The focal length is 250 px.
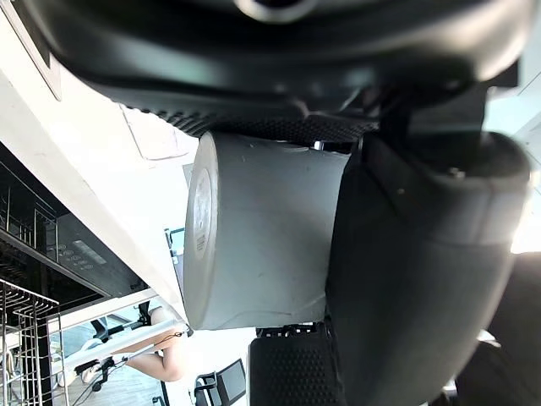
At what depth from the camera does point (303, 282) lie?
7.3 centimetres

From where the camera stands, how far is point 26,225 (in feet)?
1.21

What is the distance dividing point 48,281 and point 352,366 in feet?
2.28

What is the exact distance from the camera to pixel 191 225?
88 millimetres

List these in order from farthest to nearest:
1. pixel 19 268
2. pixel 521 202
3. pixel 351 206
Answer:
pixel 19 268
pixel 351 206
pixel 521 202

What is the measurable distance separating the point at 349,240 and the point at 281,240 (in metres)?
0.02

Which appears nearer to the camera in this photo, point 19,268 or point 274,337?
point 274,337

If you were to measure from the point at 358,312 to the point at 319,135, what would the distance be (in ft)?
0.16

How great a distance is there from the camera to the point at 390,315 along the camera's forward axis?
0.05 metres

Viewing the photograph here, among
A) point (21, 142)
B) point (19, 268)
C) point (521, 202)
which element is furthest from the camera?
point (19, 268)

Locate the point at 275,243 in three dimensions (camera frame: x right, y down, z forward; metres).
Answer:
(-0.002, 0.008, 0.070)

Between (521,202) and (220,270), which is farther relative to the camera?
(220,270)

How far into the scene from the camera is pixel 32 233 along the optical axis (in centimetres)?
38.6

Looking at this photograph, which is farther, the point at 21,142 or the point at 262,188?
the point at 21,142

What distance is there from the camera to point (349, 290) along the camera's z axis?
64mm

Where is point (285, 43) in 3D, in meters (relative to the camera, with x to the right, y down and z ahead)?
(0.000, -0.028, 0.041)

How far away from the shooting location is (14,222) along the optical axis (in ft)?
1.16

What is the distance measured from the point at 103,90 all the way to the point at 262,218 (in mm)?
45

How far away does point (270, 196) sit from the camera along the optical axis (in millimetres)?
70

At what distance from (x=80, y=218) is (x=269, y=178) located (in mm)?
385

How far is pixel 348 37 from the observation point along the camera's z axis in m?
0.04

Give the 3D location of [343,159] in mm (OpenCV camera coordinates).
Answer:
(19, -18, 81)

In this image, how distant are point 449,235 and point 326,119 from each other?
0.04 meters
